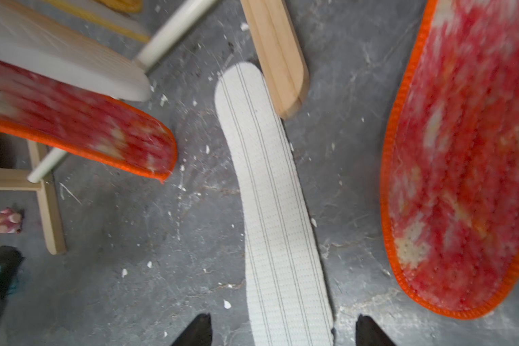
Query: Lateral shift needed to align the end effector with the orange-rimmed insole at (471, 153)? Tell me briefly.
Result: For the orange-rimmed insole at (471, 153): 98 mm to the right.
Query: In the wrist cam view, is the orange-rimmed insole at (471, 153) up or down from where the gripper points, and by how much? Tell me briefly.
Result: Roughly 52 mm up.
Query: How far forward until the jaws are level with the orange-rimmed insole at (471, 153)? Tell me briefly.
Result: About 57 mm, forward only.
